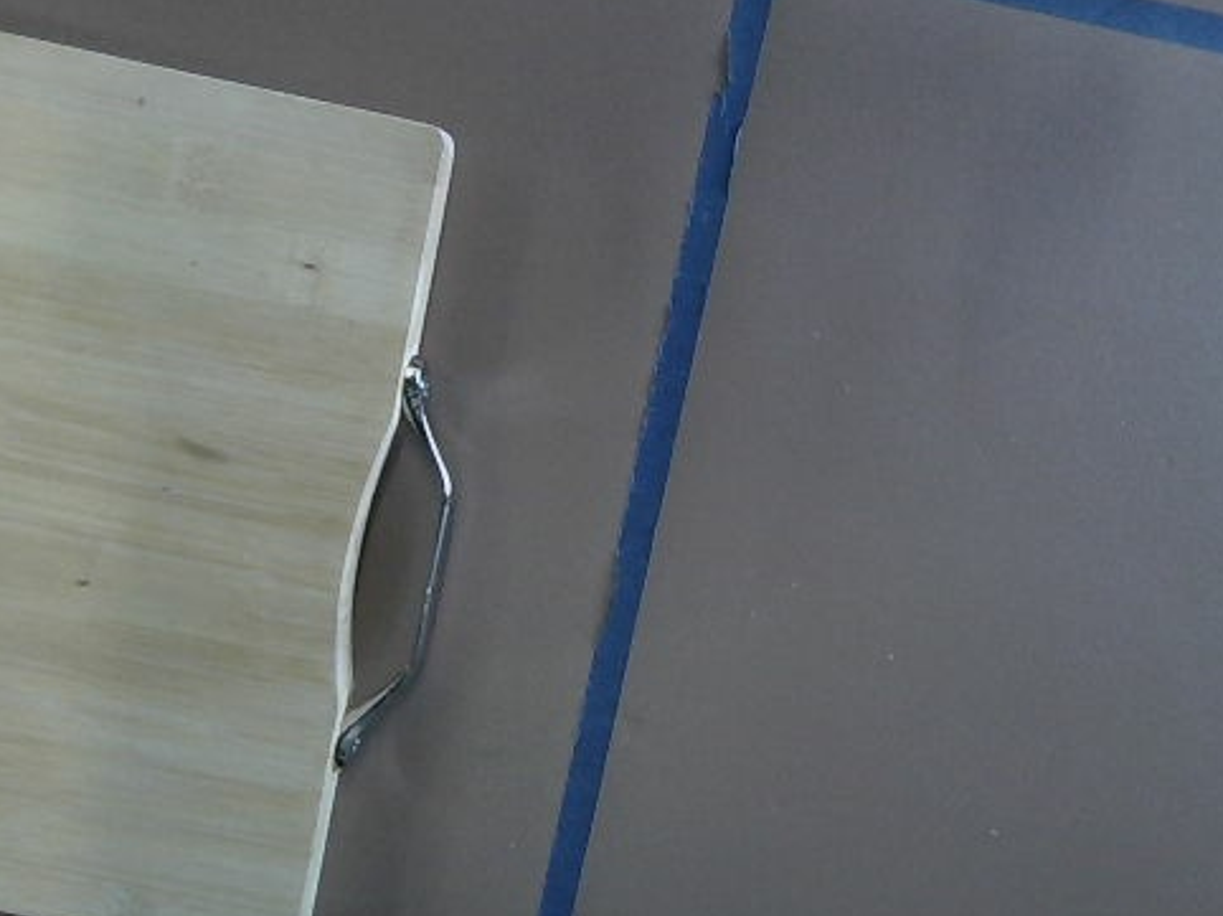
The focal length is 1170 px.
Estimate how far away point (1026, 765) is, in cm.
34.9
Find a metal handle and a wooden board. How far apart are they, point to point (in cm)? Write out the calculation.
Metal handle: at (361, 716), depth ~ 33.9 cm
Wooden board: at (143, 280), depth ~ 31.8 cm
Difference across the image ~ 13.5 cm
Depth difference = 33.9 - 31.8 = 2.1 cm
Distance = sqrt(difference across the image**2 + depth difference**2) = sqrt(13.5**2 + 2.1**2) = 13.7 cm
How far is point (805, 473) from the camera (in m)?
0.340
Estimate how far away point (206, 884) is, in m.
0.337
